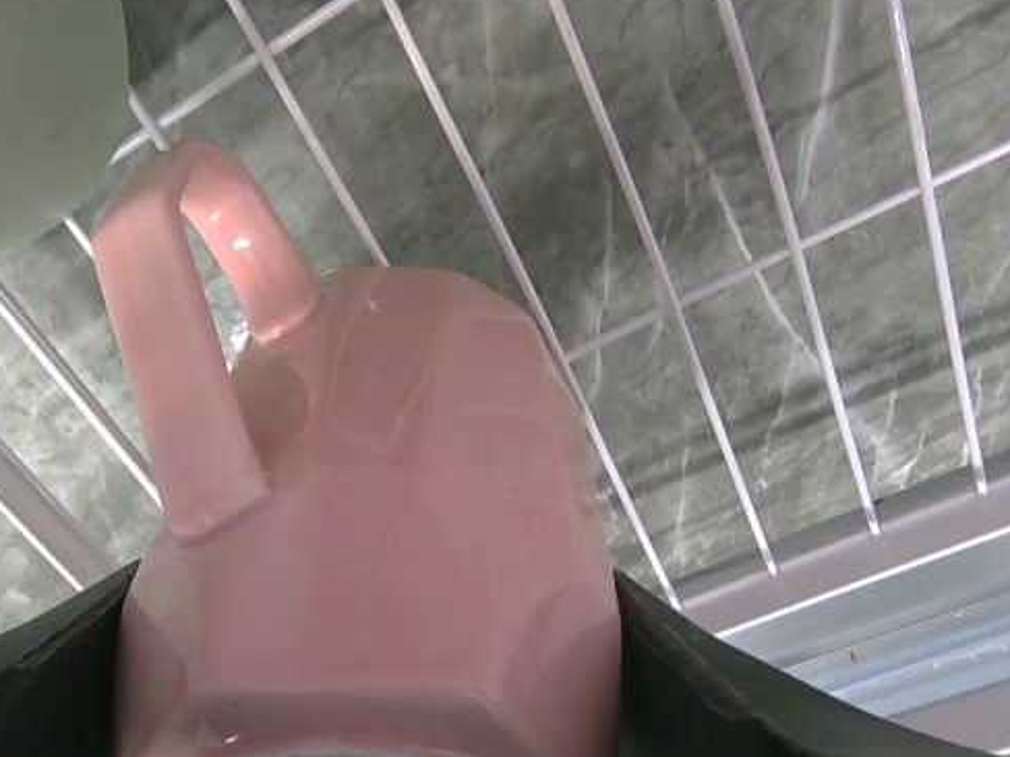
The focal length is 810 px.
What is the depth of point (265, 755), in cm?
8.8
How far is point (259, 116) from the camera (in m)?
0.198
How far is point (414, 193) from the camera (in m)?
0.207
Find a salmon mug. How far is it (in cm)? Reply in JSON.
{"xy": [367, 669], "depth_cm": 8.9}
